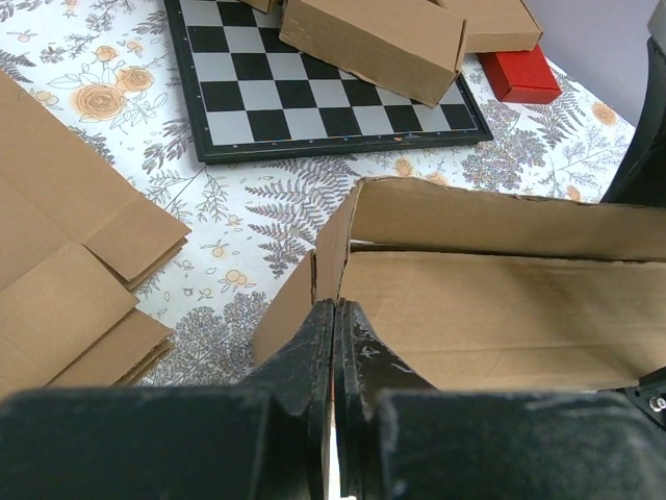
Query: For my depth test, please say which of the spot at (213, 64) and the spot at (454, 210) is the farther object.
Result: The spot at (213, 64).
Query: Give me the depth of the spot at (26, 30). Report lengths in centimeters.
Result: 40.9 centimetres.
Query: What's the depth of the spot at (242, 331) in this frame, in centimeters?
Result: 34.7 centimetres.
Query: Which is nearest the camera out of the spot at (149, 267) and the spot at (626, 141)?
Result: The spot at (149, 267).
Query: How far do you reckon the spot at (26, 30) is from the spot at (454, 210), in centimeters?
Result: 43.9 centimetres.
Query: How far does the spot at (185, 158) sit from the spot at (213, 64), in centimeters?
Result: 10.0 centimetres.
